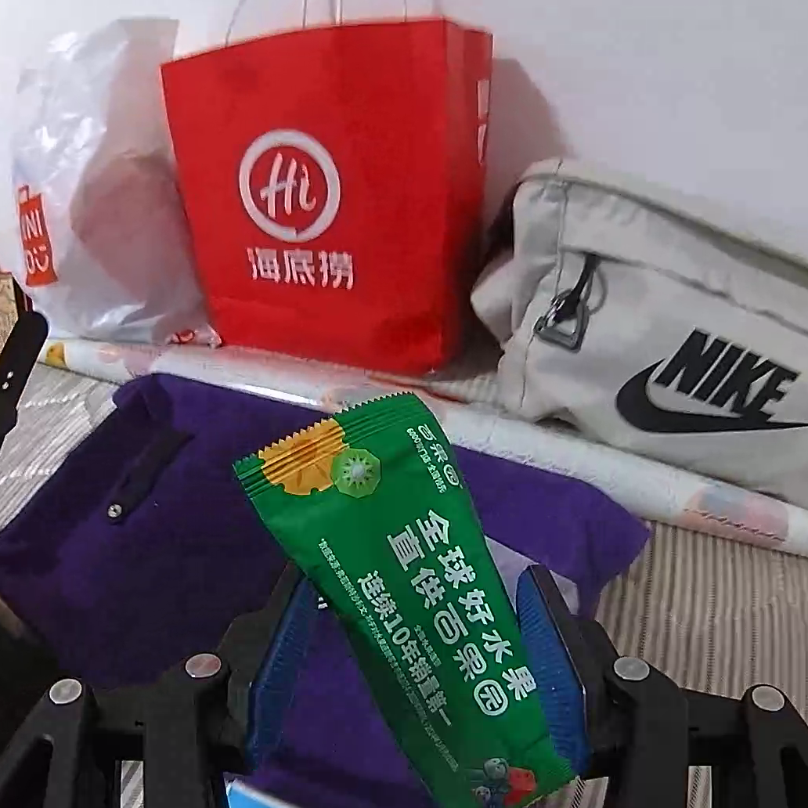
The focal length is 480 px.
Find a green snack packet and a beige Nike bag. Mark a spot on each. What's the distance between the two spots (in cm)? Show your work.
Green snack packet: at (362, 496), depth ≈ 11.6 cm
Beige Nike bag: at (644, 322), depth ≈ 26.2 cm
Difference across the image ≈ 17.4 cm
Depth difference = 26.2 − 11.6 = 14.6 cm
Distance = √(difference across the image² + depth difference²) = √(17.4² + 14.6²) = 22.7 cm
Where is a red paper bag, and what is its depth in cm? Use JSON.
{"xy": [331, 153], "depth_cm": 27.0}
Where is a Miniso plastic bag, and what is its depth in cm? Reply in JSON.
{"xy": [105, 242], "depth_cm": 32.5}
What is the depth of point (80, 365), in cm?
38.6
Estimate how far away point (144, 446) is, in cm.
32.4
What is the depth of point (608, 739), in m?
0.065
